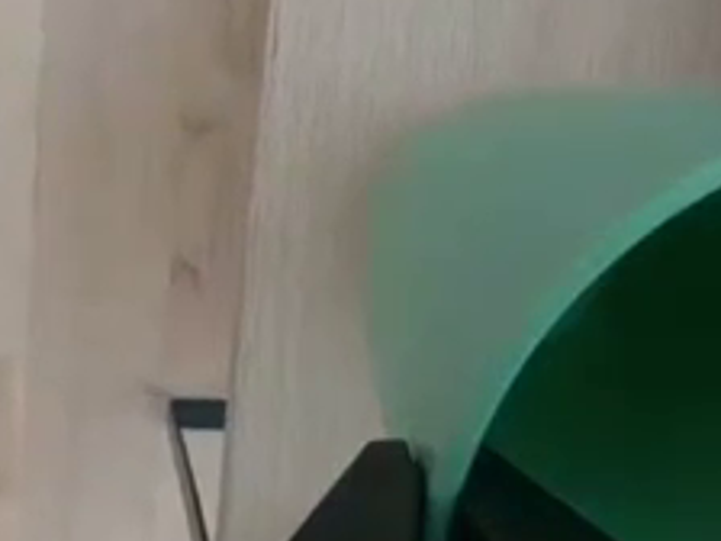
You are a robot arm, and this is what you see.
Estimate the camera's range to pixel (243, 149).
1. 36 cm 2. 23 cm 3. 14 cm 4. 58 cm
1. 36 cm
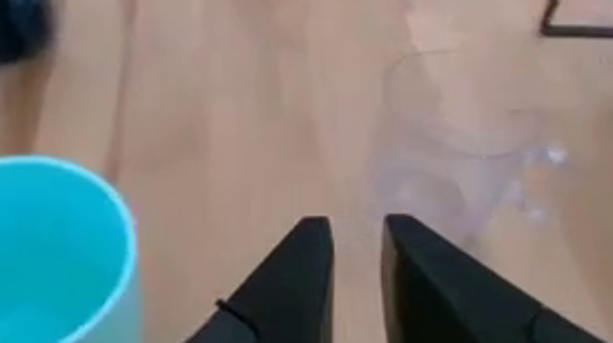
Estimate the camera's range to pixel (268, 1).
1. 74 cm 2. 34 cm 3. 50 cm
3. 50 cm
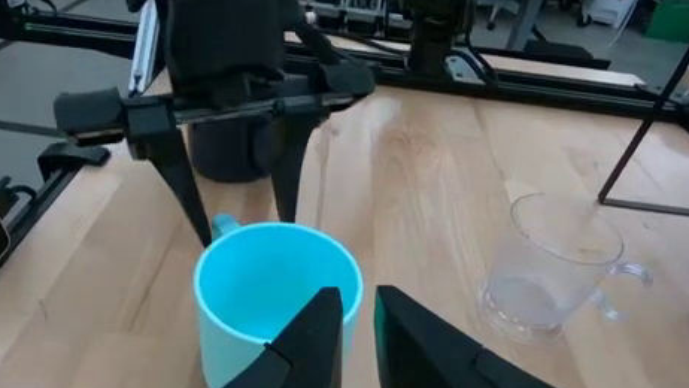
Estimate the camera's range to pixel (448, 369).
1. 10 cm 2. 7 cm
2. 7 cm
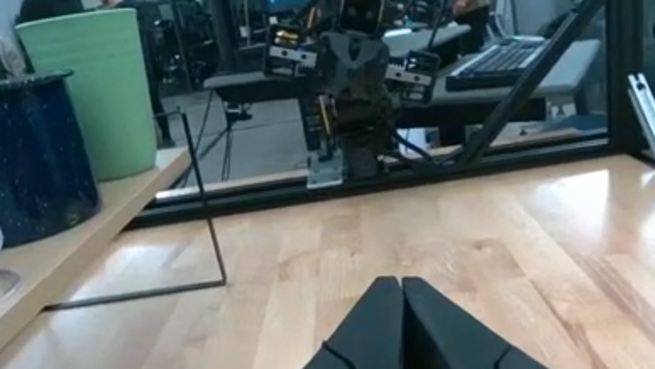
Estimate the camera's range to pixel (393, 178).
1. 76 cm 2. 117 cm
1. 76 cm
